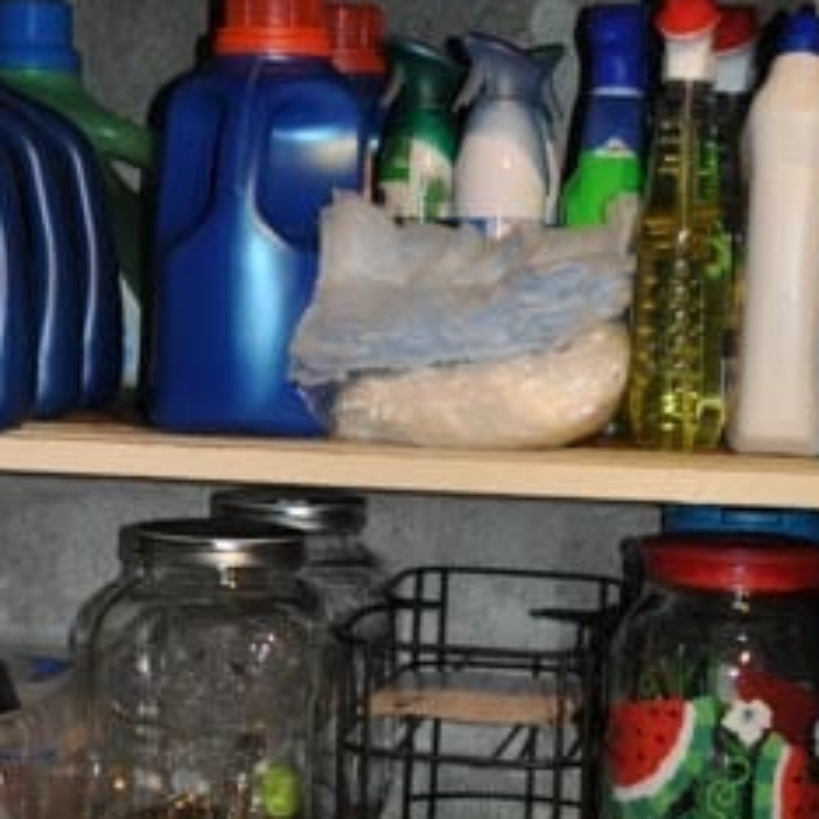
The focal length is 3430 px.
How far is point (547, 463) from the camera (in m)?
1.841
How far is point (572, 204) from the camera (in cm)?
196.2
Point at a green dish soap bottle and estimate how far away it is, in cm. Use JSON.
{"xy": [680, 246], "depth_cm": 193.6}
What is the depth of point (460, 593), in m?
2.259
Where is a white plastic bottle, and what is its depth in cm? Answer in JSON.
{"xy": [789, 250], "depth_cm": 184.9}
